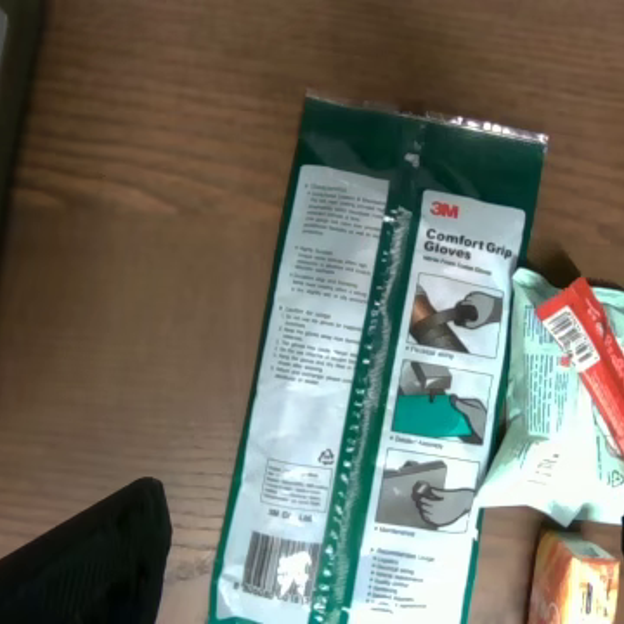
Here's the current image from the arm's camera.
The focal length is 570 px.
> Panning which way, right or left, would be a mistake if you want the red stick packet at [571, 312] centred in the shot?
left
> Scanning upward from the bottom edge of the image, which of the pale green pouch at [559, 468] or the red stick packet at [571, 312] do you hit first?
the pale green pouch
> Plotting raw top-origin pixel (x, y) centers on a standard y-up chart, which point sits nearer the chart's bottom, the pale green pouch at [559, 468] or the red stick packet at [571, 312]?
the red stick packet
